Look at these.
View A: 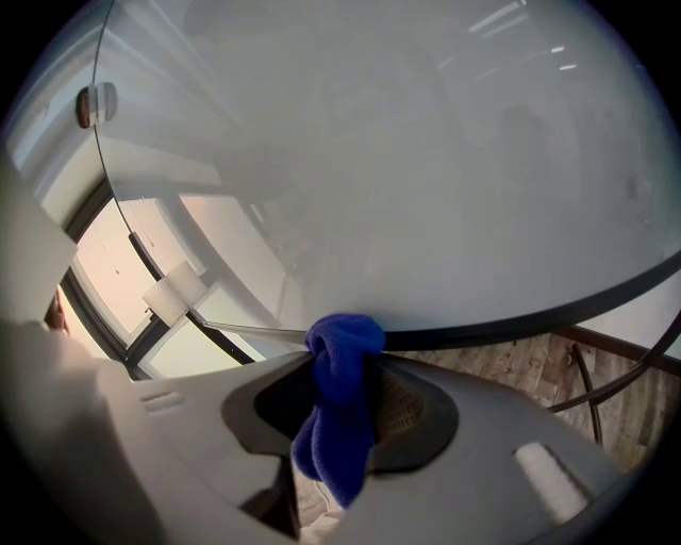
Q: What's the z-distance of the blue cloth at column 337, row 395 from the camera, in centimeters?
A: That's 8.5 cm.
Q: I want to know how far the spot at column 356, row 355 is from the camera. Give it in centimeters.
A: 9.1 cm or so.
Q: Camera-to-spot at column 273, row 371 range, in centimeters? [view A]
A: 6.9 cm.
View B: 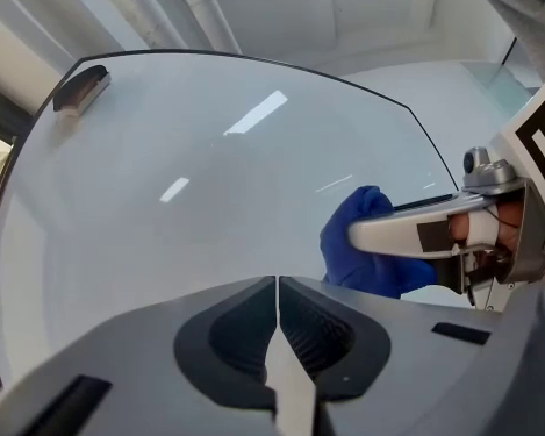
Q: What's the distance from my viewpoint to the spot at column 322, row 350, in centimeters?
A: Somewhere near 7.4 cm.
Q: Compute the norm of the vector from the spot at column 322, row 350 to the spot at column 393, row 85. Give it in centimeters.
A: Close to 166.3 cm.
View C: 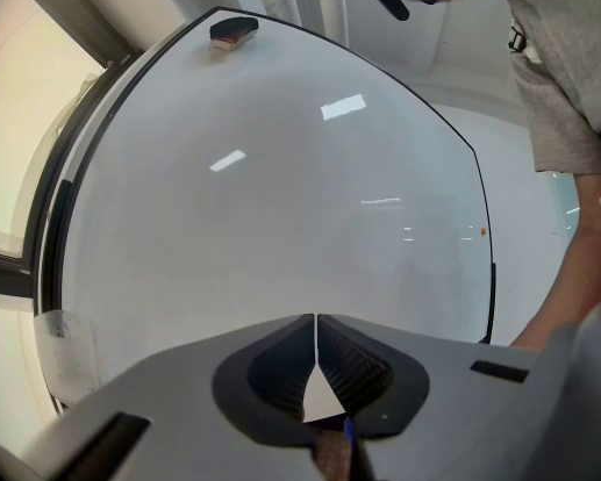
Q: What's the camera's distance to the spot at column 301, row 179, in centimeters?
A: The spot at column 301, row 179 sits about 24.8 cm away.
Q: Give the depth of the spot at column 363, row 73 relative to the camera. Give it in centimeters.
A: About 33.6 cm from the camera.
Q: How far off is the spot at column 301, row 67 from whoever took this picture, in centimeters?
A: 27.2 cm, roughly.
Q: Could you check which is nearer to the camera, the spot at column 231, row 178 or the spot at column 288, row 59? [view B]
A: The spot at column 231, row 178 is closest.
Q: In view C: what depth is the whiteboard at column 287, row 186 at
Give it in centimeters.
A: About 24.0 cm from the camera.
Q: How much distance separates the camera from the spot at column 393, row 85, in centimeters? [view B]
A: The spot at column 393, row 85 sits about 94.3 cm away.
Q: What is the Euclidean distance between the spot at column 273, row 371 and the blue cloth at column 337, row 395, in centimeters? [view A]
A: Estimated: 4.5 cm.
